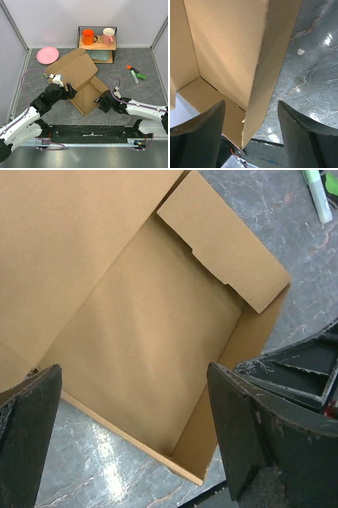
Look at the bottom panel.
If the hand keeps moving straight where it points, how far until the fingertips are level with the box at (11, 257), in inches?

around 3.2 in

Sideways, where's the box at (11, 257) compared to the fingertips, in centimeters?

left 8.3 cm

